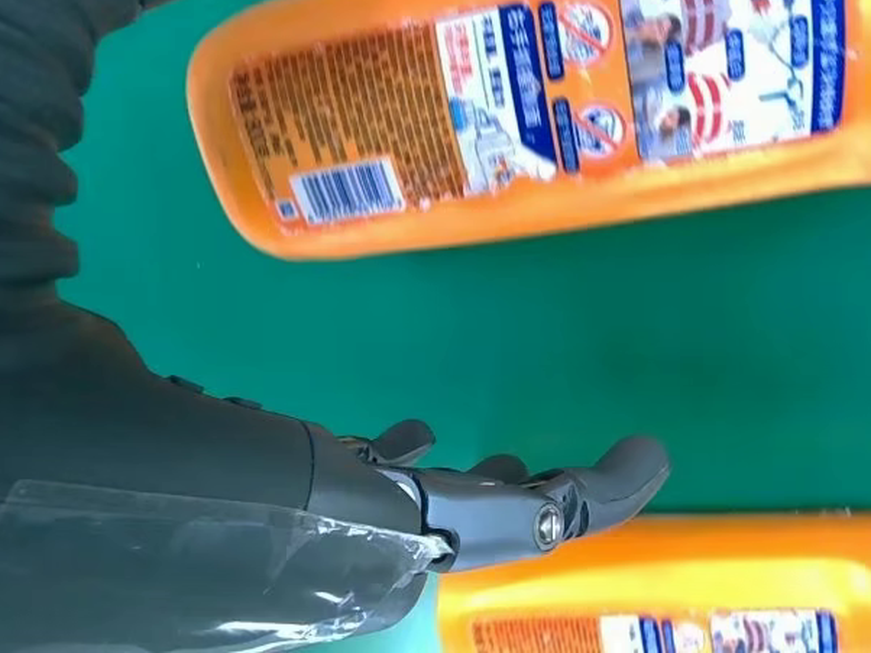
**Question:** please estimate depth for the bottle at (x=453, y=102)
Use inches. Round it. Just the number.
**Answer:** 7

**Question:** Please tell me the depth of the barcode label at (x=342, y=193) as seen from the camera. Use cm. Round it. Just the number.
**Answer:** 19

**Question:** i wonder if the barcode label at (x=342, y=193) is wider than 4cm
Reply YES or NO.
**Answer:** NO

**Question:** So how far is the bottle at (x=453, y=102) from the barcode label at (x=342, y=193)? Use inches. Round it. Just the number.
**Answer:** 2

